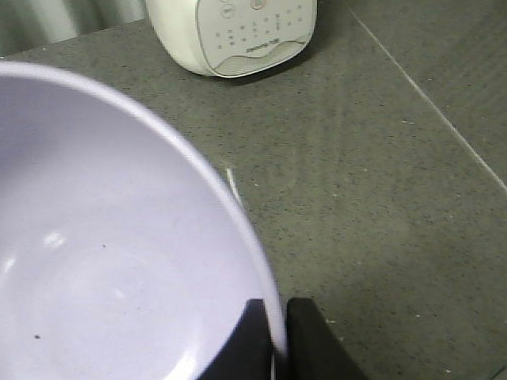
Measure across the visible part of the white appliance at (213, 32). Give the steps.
True size: about 20.7 cm
Endpoints: (156, 32), (312, 32)
Size in the image = 312 - 156 = 156 px
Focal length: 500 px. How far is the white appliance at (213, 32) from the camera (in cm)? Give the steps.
Distance = focal length * true size / size in the image = 500 * 20.7 / 156 = 66.3 cm
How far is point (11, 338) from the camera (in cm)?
16.5
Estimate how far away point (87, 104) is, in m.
0.132
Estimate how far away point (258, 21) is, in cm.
61.9
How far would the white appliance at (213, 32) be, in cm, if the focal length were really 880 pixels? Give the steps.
Distance = focal length * true size / size in the image = 880 * 20.7 / 156 = 116.8 cm
